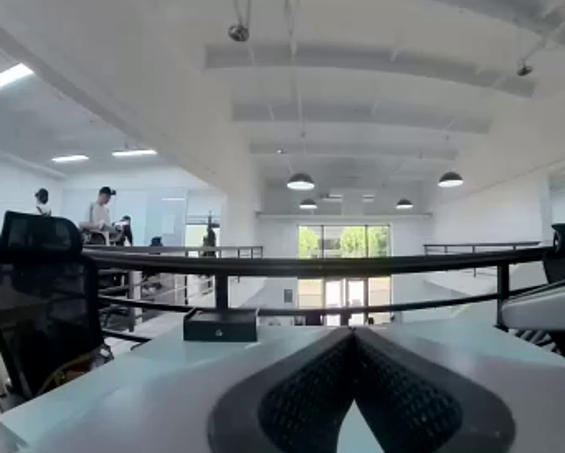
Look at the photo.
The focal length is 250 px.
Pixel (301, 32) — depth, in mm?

Around 2848 millimetres.

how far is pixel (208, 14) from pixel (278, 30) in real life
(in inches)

Around 36.4 inches.

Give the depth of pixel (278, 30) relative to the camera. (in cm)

Around 285.8 centimetres.

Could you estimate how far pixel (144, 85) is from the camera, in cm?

Around 251.4 centimetres.

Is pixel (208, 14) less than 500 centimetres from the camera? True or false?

True.

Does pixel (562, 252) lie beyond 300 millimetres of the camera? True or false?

True.

